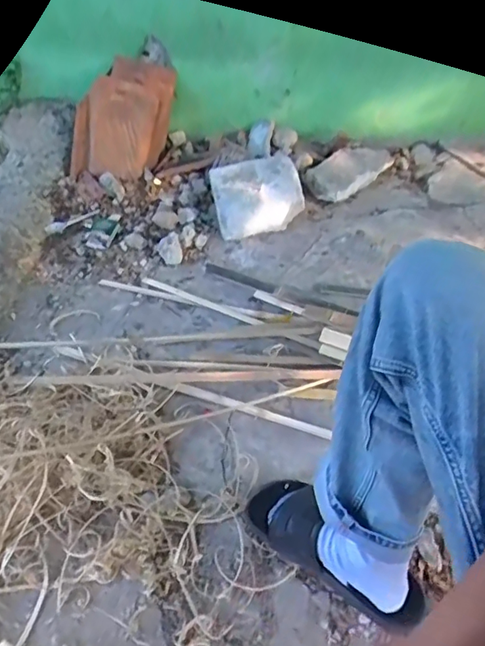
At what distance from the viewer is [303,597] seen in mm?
728

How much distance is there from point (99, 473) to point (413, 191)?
115.1 cm

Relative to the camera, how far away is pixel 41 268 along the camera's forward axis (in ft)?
4.169

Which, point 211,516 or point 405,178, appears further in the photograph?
point 405,178

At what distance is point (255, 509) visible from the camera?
0.801 m

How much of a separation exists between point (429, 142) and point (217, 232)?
2.581 ft

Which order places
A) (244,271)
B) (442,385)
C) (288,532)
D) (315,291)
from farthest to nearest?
(244,271)
(315,291)
(288,532)
(442,385)

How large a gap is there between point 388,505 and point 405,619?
8.50 inches

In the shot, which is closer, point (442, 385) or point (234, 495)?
point (442, 385)

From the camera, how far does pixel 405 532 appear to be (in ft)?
1.882

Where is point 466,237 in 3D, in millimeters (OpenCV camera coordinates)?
(566, -215, 1252)

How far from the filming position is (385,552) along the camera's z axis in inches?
23.65

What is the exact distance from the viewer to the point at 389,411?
48.3cm

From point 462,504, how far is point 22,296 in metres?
1.101

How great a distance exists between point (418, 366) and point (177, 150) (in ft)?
4.433

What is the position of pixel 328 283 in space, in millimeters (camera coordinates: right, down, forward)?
(199, -91, 1151)

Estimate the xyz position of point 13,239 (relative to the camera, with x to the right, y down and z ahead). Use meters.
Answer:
(-0.590, -0.214, 1.275)

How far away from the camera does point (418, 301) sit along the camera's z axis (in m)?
0.429

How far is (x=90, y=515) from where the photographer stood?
0.813 meters

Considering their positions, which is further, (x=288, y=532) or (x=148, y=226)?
(x=148, y=226)

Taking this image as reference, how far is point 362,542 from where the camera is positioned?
603mm

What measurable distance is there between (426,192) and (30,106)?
125.8 centimetres

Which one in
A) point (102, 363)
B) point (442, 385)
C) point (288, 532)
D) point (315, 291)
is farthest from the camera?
point (315, 291)
